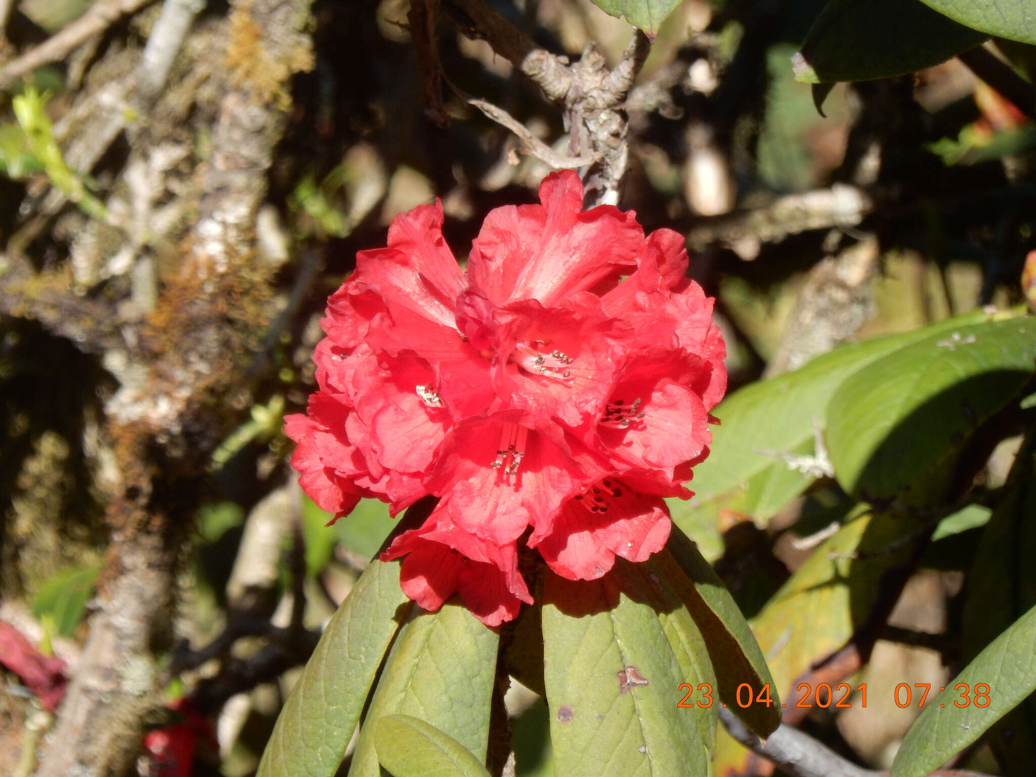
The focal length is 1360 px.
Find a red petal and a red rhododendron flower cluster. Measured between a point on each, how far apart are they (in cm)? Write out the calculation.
Red petal: pixel (551, 245), depth ~ 36.4 cm
Red rhododendron flower cluster: pixel (513, 395), depth ~ 34.3 cm
Offset in the image plane ~ 4.1 cm
Depth offset = 36.4 - 34.3 = 2.1 cm
Total distance = sqrt(offset in the image plane**2 + depth offset**2) = sqrt(4.1**2 + 2.1**2) = 4.6 cm
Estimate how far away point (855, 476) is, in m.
0.445
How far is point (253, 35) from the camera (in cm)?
54.4
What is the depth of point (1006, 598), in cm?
46.3
